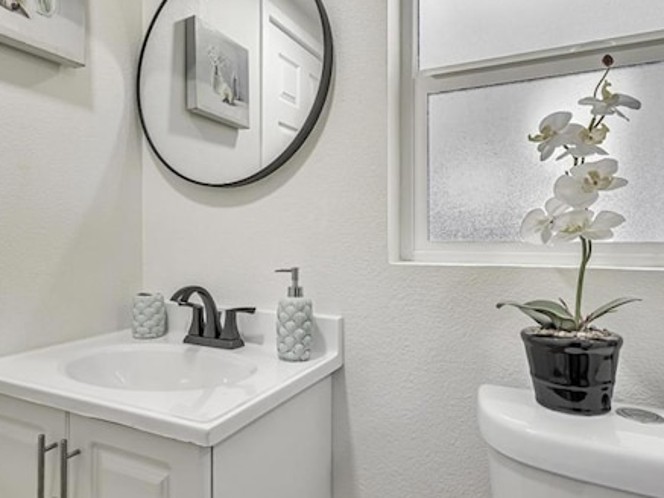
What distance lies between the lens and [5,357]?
97 cm

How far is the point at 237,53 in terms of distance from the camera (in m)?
1.17

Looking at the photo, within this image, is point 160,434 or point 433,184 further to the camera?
point 433,184

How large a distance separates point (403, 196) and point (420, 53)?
13.2 inches

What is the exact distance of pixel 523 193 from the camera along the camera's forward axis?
3.33 ft

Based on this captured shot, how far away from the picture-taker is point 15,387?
2.67ft

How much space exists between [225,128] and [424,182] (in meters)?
0.52

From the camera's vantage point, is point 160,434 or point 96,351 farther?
point 96,351

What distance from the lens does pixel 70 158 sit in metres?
1.11

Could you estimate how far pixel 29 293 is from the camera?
1023 millimetres

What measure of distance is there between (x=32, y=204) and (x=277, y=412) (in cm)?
71

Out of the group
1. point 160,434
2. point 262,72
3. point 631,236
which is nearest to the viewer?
point 160,434

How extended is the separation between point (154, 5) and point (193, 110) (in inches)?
14.1

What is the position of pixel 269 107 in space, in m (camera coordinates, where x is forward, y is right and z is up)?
(1.14, -0.15, 0.35)

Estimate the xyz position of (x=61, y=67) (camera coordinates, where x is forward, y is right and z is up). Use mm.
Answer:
(1084, -641, 430)

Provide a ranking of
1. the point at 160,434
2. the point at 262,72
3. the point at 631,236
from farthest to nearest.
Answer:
the point at 262,72 > the point at 631,236 > the point at 160,434

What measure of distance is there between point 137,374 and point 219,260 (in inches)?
13.2

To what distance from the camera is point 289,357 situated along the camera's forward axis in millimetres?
1005

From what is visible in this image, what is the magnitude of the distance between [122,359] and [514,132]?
1.02m

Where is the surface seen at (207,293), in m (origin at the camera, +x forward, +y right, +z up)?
(1.13, -0.30, -0.11)

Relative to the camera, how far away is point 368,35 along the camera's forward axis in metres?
1.06

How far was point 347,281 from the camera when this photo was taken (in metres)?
1.07
